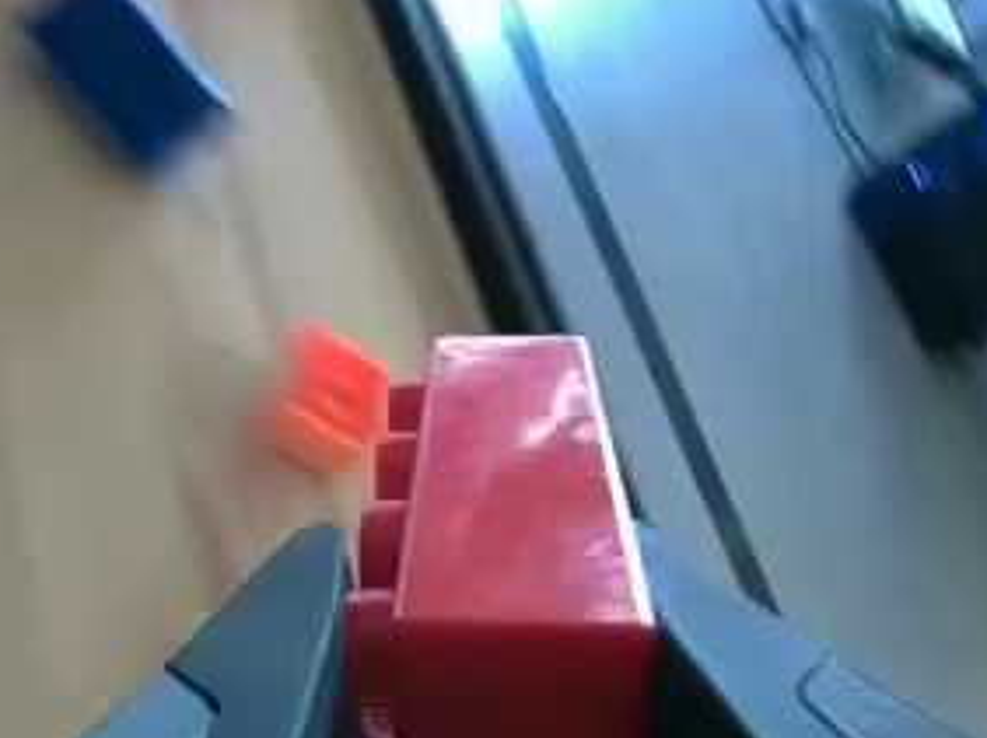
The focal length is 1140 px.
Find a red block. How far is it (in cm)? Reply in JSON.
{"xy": [498, 501], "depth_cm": 9.9}
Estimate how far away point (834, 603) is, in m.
2.003
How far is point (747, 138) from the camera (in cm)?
262.6
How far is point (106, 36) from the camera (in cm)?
34.1
